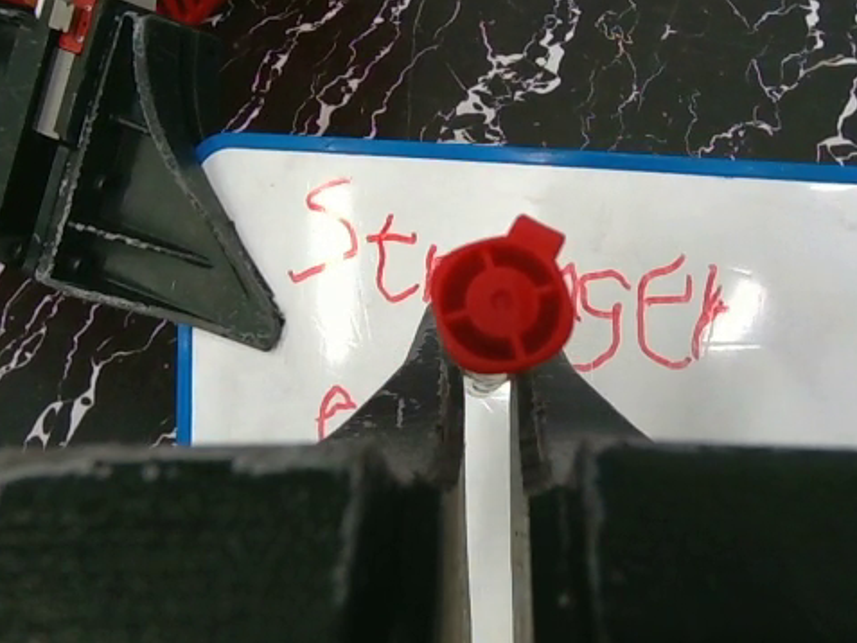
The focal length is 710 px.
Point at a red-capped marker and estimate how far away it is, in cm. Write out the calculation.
Position in the image: (500, 300)
Opposite edges: (493, 239), (510, 373)
Size in pixels = √((510 − 493)² + (373 − 239)²) = 135 px
True size ≈ 1.5 cm
Distance from the camera = focal length × true size / size in pixels = 710 × 1.5 / 135 = 7.9 cm
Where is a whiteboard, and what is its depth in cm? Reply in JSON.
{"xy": [768, 302], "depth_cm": 23.0}
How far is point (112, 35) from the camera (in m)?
0.231
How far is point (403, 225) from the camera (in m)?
0.247
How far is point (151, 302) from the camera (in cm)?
24.7
